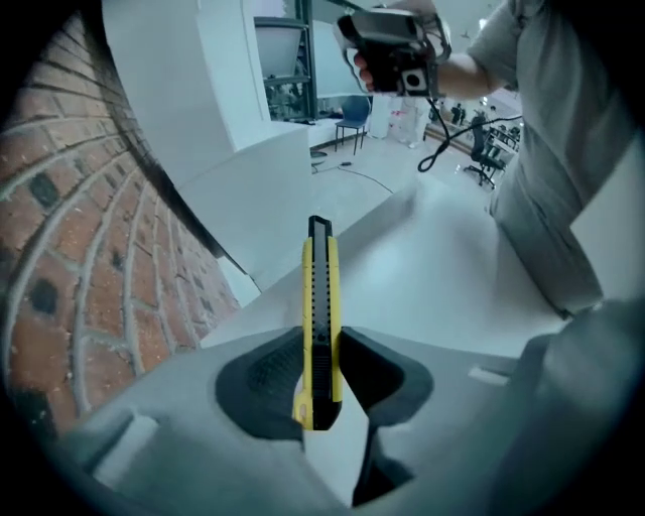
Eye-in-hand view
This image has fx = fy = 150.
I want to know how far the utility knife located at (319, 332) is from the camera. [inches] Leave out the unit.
4.1
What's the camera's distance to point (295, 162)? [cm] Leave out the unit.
62.0
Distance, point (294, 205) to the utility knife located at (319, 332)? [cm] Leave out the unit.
75.9
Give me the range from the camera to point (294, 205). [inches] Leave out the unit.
30.5
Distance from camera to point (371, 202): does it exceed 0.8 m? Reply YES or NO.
YES
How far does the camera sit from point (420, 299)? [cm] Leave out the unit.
17.6
